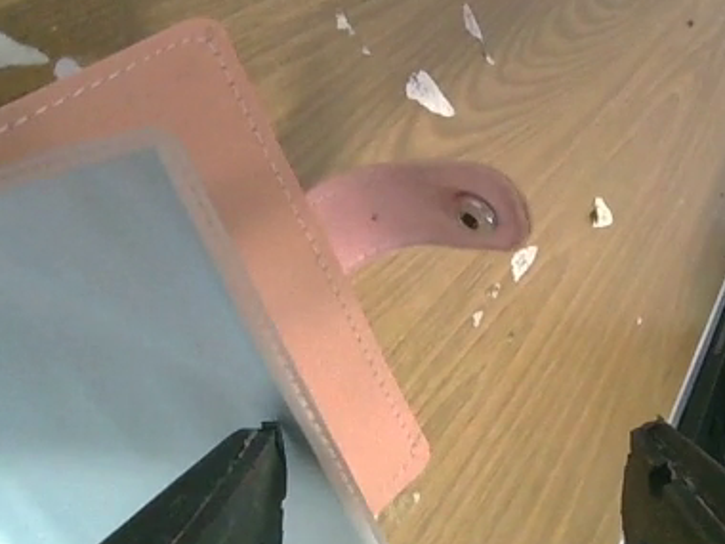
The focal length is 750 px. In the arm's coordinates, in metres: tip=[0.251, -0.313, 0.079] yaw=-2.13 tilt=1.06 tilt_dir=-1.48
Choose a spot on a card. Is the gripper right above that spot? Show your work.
Card: at (31, 367)
Where the gripper would land: (137, 419)
Offset right in the picture: about -0.031 m
Offset up in the picture: about 0.014 m
Picture right, in the arm's axes = (cos(yaw), sin(yaw)) = (cos(-2.13), sin(-2.13)) = (-0.531, -0.848)
Picture up, in the arm's axes = (-sin(yaw), cos(yaw)) = (0.848, -0.531)
Move = offset right * picture right + offset up * picture up = -0.031 * (-0.531, -0.848) + 0.014 * (0.848, -0.531) = (0.028, 0.019) m
New position = tip + move = (0.251, -0.313) + (0.028, 0.019) = (0.279, -0.294) m
Distance to move = sqrt(0.028^2 + 0.019^2) = 0.034 m
Lined up (within 0.02 m)? 0.034 >= 0.02, so no
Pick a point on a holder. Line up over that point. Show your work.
Holder: at (231, 167)
Where the gripper would land: (137, 419)
Offset right in the picture: about 0.001 m
Offset up in the picture: about 0.044 m
Picture right, in the arm's axes = (cos(yaw), sin(yaw)) = (cos(-2.13), sin(-2.13)) = (-0.531, -0.848)
Picture up, in the arm's axes = (-sin(yaw), cos(yaw)) = (0.848, -0.531)
Move = offset right * picture right + offset up * picture up = 0.001 * (-0.531, -0.848) + 0.044 * (0.848, -0.531) = (0.037, -0.024) m
New position = tip + move = (0.251, -0.313) + (0.037, -0.024) = (0.288, -0.337) m
Distance to move = sqrt(0.037^2 + (-0.024)^2) = 0.044 m
Already lined up (within 0.02 m)? 0.044 >= 0.02, so no
